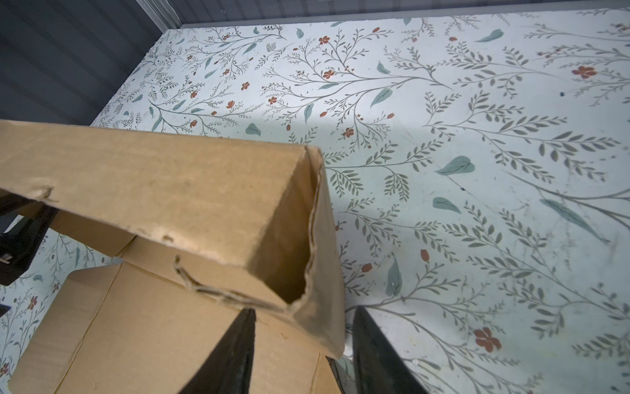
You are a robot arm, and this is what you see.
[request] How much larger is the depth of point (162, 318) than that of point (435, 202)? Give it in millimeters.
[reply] About 32 mm.
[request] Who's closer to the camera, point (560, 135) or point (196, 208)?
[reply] Point (196, 208).
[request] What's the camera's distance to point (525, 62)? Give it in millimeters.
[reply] About 229 mm.
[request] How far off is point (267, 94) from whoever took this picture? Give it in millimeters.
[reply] About 347 mm.
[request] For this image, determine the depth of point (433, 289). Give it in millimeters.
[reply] About 180 mm.
